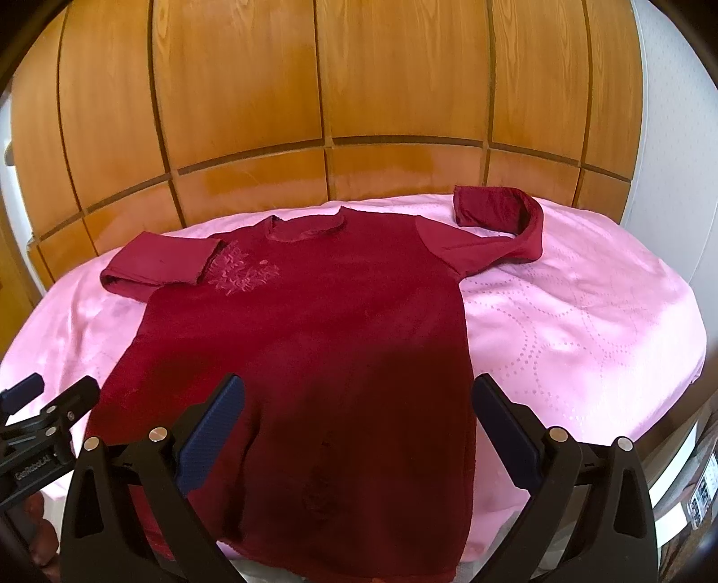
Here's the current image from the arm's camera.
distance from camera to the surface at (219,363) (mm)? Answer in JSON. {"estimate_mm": 264}
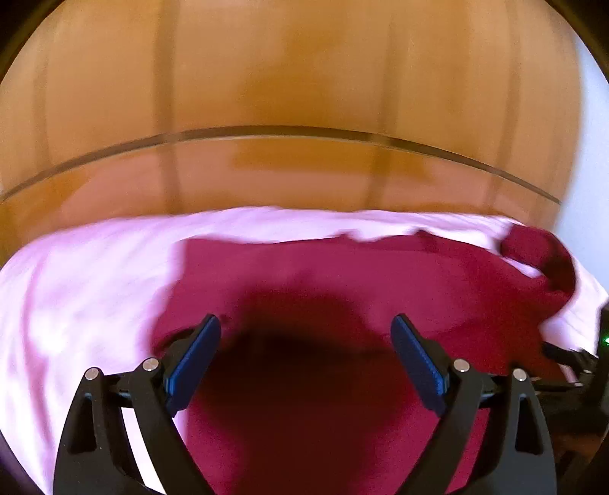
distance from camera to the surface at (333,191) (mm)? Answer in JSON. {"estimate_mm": 393}
